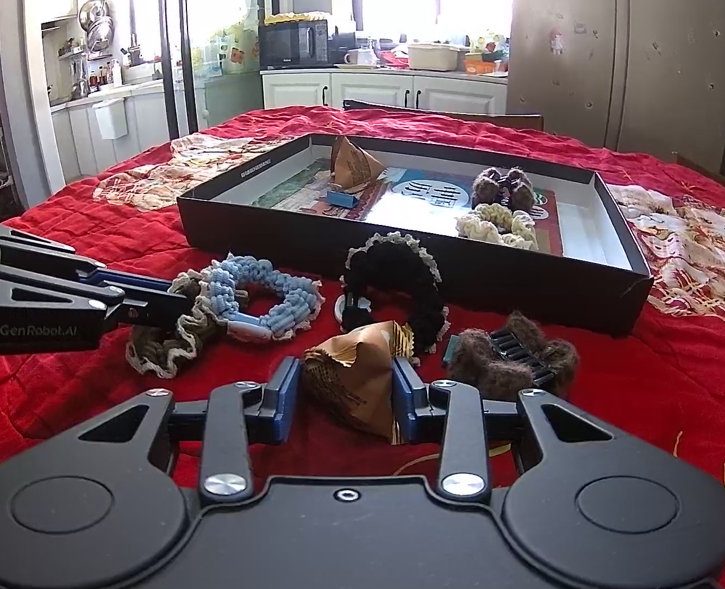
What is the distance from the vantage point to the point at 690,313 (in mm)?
210

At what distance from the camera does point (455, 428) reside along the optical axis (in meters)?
0.076

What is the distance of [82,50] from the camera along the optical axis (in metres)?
2.607

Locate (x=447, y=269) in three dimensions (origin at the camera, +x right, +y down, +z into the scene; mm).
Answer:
(47, -14, 222)

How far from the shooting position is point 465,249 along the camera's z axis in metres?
0.212

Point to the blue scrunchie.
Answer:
[261, 296]

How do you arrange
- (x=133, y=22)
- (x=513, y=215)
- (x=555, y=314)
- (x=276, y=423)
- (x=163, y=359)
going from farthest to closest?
(x=133, y=22) → (x=513, y=215) → (x=555, y=314) → (x=163, y=359) → (x=276, y=423)

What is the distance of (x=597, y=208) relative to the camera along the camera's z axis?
317 mm

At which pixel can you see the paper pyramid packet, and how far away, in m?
(354, 382), 0.130 m

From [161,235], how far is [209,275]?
14.4cm

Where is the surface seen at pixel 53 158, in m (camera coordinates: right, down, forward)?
(-1.146, -0.488, 1.116)

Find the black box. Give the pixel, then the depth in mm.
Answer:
(477, 275), 217 mm

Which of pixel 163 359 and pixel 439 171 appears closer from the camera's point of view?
pixel 163 359

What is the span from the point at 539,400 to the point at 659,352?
0.167 m

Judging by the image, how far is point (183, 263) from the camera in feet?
0.898

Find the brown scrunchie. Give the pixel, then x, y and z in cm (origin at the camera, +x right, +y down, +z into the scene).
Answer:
(168,338), at (-9.9, 2.4, 19.0)

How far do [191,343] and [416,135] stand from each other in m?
0.497

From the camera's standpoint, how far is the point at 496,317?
22.2 cm

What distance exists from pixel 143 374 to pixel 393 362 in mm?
129

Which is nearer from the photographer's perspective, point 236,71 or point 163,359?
point 163,359

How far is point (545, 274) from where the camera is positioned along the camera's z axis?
7.91 inches
